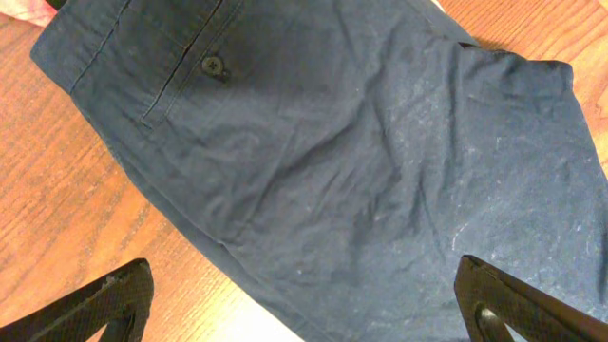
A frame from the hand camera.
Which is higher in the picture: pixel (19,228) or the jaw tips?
In the picture, pixel (19,228) appears higher than the jaw tips.
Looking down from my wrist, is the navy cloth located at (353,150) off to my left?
No
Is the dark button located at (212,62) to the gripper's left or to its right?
For the dark button located at (212,62), it's left.
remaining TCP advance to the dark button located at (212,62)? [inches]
The dark button located at (212,62) is 7in ahead.
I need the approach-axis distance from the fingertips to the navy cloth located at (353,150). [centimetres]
The navy cloth located at (353,150) is 16cm ahead.
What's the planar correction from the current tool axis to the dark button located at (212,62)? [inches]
Move the gripper 3in to the left and 2in up.
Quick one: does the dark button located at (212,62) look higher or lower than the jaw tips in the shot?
The dark button located at (212,62) is higher in the shot.
